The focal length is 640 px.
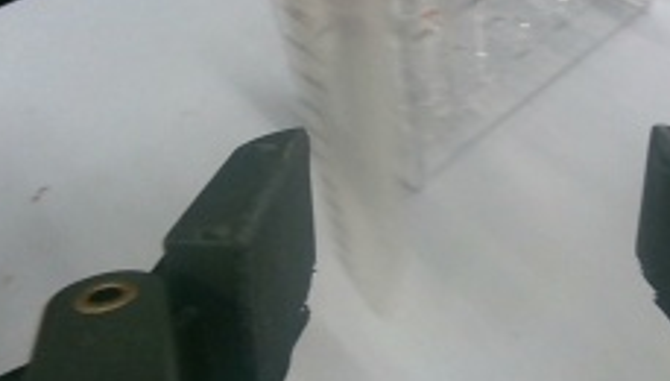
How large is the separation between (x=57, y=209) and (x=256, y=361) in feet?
0.71

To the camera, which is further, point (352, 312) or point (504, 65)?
point (504, 65)

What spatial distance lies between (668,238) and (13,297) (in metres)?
0.23

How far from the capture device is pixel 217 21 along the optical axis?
0.34 m

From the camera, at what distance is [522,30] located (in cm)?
25.1

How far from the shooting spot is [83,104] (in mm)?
310

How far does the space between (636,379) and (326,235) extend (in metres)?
0.12

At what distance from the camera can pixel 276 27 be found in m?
0.33

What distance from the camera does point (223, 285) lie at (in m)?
0.07

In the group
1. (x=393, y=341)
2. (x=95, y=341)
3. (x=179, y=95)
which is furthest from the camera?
(x=179, y=95)

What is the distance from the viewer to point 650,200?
9.3 centimetres

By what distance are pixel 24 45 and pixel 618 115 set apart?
0.964ft

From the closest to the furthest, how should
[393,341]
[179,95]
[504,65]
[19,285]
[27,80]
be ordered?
[393,341], [19,285], [504,65], [179,95], [27,80]

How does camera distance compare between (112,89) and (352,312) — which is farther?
(112,89)

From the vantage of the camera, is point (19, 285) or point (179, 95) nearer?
point (19, 285)

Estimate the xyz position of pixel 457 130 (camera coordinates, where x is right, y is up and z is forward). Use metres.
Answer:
(0.050, 0.024, 0.254)

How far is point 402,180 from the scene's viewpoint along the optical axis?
0.800 feet

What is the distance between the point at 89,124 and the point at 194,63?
0.180 ft

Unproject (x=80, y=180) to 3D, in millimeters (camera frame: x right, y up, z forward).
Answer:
(-102, 4, 278)

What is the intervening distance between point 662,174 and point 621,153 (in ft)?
0.52

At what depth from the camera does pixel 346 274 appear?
22.5 centimetres

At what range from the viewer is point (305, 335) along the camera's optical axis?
21.2 cm

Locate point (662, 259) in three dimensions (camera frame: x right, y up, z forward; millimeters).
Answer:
(50, -11, 91)
